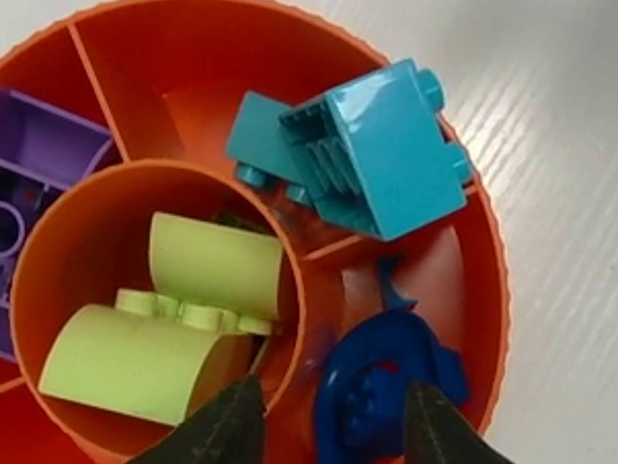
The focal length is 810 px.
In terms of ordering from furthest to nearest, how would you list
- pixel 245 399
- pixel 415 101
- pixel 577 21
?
pixel 577 21
pixel 415 101
pixel 245 399

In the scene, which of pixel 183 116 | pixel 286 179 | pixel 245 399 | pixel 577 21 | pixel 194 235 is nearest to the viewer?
pixel 245 399

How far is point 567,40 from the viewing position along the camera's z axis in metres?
0.275

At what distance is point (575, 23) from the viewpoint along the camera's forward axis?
0.275 meters

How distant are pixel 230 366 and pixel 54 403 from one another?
0.130 feet

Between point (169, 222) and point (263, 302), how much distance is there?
0.093 ft

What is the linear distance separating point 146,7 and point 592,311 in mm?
172

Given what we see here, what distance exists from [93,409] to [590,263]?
0.571 feet

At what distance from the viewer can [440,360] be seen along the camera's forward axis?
0.713 ft

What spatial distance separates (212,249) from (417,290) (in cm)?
7.7

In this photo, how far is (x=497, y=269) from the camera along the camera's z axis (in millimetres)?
183

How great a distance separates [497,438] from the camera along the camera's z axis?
26.9cm

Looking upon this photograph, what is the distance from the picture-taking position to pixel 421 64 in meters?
0.280

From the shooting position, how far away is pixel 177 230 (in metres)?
0.187

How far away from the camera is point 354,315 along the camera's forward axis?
250mm

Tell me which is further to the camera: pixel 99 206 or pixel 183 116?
pixel 183 116

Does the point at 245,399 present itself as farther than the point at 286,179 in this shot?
No

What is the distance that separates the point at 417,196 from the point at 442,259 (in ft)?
0.261

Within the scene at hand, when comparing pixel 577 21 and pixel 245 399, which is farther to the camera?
pixel 577 21

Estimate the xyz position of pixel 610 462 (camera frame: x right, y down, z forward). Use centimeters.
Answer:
(10.3, 7.9, 26.4)

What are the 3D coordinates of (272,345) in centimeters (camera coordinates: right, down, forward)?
(-0.9, 2.9, 20.4)

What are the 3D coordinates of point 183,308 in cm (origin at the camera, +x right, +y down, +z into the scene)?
(-2.9, 1.8, 18.6)

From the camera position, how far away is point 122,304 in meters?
0.185
